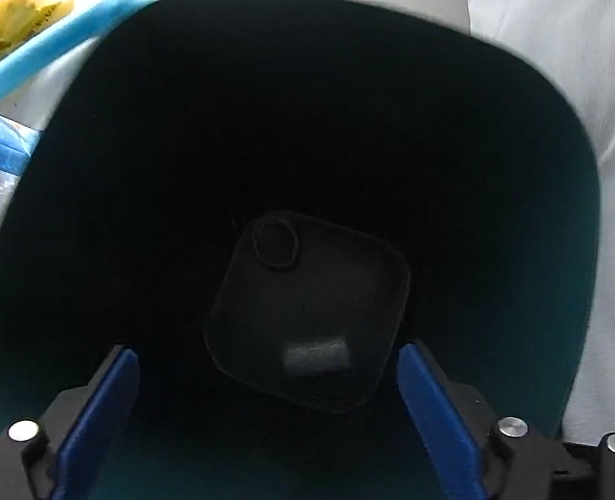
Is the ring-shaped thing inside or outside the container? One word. Inside
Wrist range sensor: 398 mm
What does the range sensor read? The wrist range sensor reads 398 mm.
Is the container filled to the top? No, it's mostly empty.
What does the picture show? A gripper with blue-padded fingers is over a deep, dark teal container with a ring-shaped thing and a small pale rectangular patch at the bottom.
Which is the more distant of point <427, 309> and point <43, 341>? point <427, 309>
